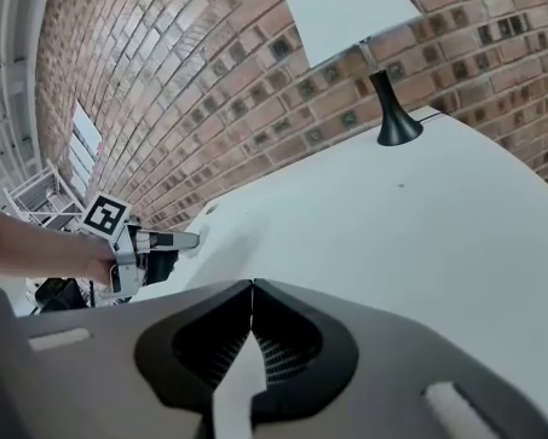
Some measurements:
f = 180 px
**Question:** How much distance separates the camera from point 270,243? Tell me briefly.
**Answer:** 312 millimetres from the camera.

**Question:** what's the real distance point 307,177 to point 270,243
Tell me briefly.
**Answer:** Straight line: 193 millimetres.

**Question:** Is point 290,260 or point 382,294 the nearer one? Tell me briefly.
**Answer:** Point 382,294, I think.

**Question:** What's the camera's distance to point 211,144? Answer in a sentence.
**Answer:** That's 561 millimetres.

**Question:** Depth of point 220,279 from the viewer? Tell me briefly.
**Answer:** Roughly 306 millimetres from the viewpoint.

